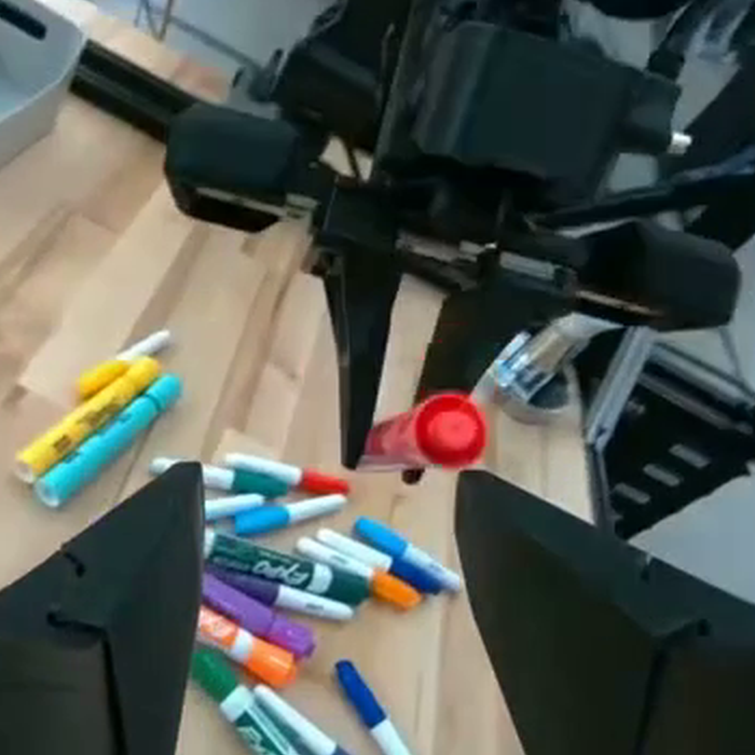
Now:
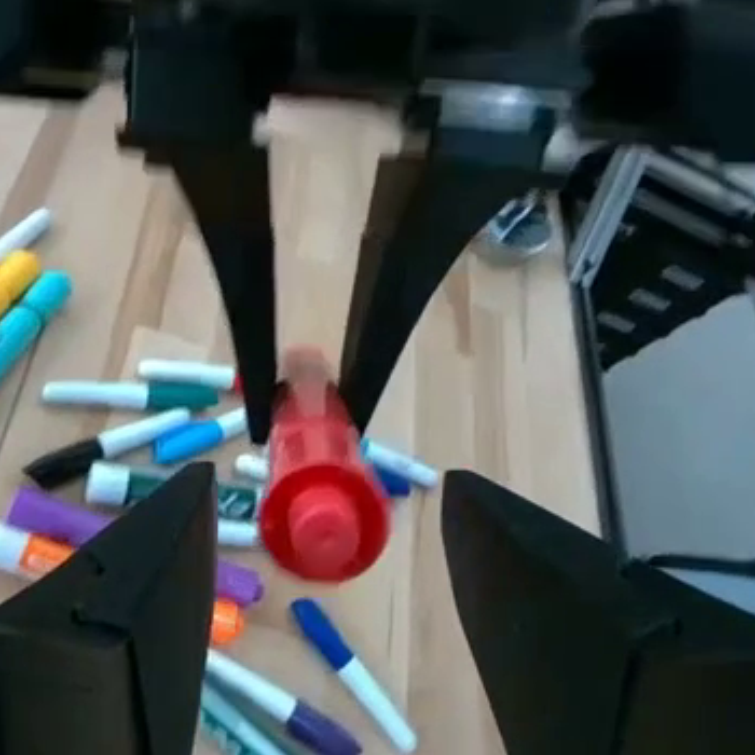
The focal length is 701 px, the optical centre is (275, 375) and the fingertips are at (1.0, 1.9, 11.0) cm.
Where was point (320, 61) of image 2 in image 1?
[446, 211]
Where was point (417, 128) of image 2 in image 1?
[479, 275]
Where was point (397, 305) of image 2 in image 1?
[463, 371]
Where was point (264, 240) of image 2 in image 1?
[385, 326]
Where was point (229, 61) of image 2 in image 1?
[388, 205]
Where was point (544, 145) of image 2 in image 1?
[561, 287]
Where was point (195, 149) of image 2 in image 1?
[363, 253]
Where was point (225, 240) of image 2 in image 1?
[363, 317]
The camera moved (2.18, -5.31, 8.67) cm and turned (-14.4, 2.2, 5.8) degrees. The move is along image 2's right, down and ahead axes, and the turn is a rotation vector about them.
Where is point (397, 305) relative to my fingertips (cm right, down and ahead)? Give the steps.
Match in image 1: (463, 371)
Lens distortion: small
Without the rotation = (463, 371) rotated by (14.4, -2.2, -5.8) degrees = (430, 173)
Disparity in y = 173 - 305 = -132 px
Pixels from centre = 173 - 375 = -202 px
Depth = (focal length × move down - pixels from centre × move ahead) / disparity = (701 × (-5.31) - (-202) × 8.67) / (-132) = (-3722.31 - (-1751.34)) / (-132) = -1970.97 / (-132) = 14.9 cm
Right of the camera = (x - centre x) × depth / focal length = (397 - 275) × 14.9 / 701 = 2.6 cm
Down from the camera = (y - centre y) × depth / focal length = (305 - 375) × 14.9 / 701 = -1.5 cm
Offset = (right, down, depth) - fingertips = (2.6, -1.5, 14.9) - (1.0, 1.9, 11.0) = (1.6, -3.4, 3.9) cm
Would closing now pinch that exact spot? no
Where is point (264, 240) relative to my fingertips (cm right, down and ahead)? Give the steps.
Match in image 1: (385, 326)
Lens distortion: small
Without the rotation = (385, 326) rotated by (14.4, -2.2, -5.8) degrees = (348, 133)
Disparity in y = 133 - 240 = -107 px
Pixels from centre = 133 - 375 = -242 px
Depth = (focal length × move down - pixels from centre × move ahead) / disparity = (701 × (-5.31) - (-242) × 8.67) / (-107) = (-3722.31 - (-2098.14)) / (-107) = -1624.17 / (-107) = 15.2 cm
Right of the camera = (x - centre x) × depth / focal length = (264 - 275) × 15.2 / 701 = -0.2 cm
Down from the camera = (y - centre y) × depth / focal length = (240 - 375) × 15.2 / 701 = -2.9 cm
Offset = (right, down, depth) - fingertips = (-0.2, -2.9, 15.2) - (1.0, 1.9, 11.0) = (-1.2, -4.8, 4.2) cm
Would closing now pinch that exact spot? no
